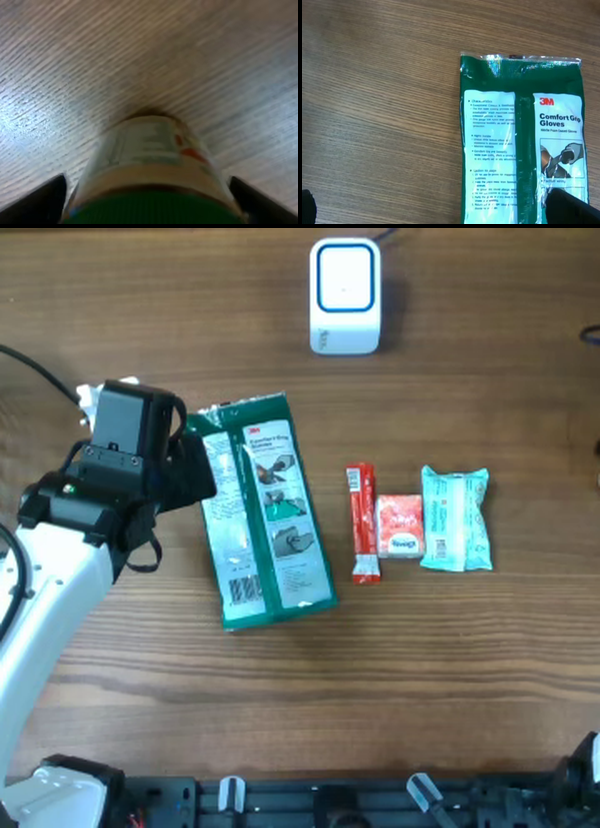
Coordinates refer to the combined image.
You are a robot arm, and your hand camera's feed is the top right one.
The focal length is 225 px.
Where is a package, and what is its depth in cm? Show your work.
Pixel: (522, 150)
Opposite edges: (462, 149), (586, 149)
Size in pixels = 586 - 462 = 124 px
Real size: about 13.0 cm
Depth = focal length * real size / size in pixels = 225 * 13.0 / 124 = 23.6 cm
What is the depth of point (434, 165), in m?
0.23
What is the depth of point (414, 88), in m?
0.24
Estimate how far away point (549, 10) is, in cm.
25.9
